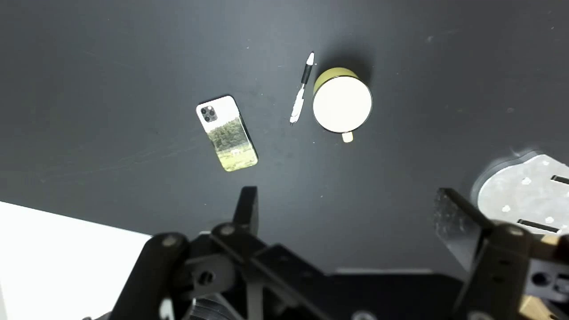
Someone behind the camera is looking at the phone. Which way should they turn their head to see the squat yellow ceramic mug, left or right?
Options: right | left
right
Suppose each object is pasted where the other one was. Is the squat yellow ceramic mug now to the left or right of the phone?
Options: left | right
left
